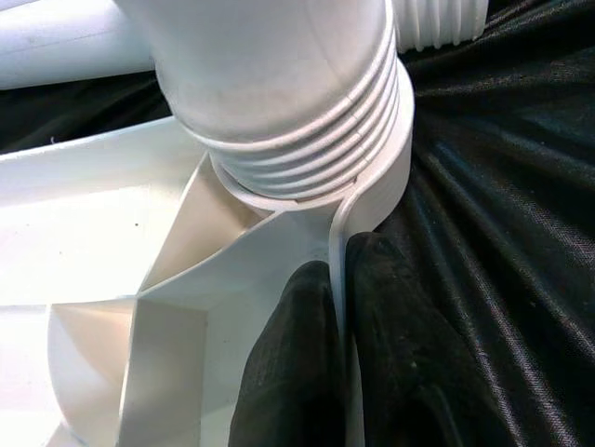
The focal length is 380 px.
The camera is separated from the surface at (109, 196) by 17 cm.
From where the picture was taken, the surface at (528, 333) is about 10 cm away.
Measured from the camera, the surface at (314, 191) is 9 cm away.
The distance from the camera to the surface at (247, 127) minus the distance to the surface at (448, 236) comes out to -4 cm.
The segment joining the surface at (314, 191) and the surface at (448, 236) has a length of 5 cm.
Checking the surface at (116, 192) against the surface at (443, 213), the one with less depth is the surface at (443, 213).
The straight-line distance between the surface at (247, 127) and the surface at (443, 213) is 7 cm.
